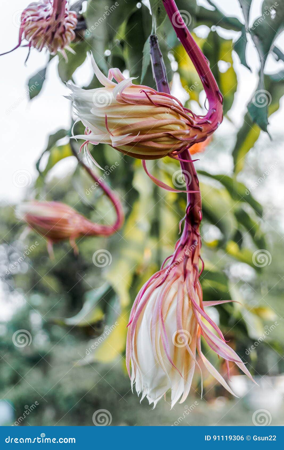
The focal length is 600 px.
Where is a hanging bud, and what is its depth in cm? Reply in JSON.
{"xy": [139, 118], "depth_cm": 37.0}
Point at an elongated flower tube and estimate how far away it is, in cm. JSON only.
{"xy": [174, 317], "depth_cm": 39.8}
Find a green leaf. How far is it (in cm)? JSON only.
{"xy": [236, 190], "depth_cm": 67.4}
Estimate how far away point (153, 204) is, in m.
0.73
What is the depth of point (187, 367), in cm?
40.0
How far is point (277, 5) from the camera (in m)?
0.50
